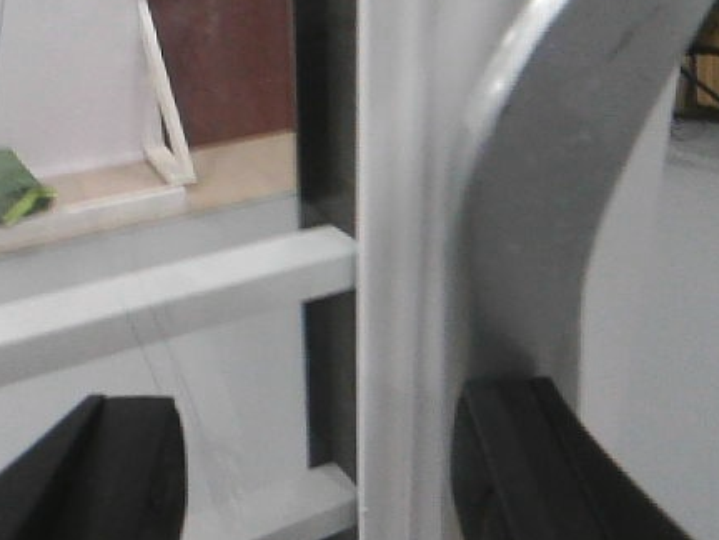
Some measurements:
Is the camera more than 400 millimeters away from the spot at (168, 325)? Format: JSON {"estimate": false}
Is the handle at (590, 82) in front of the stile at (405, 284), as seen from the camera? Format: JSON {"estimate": true}
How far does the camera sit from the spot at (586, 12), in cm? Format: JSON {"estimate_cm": 12.5}
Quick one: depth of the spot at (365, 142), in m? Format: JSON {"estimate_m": 0.233}
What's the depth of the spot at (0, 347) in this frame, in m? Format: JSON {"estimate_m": 0.185}
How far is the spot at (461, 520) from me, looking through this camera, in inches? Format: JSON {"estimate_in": 4.4}
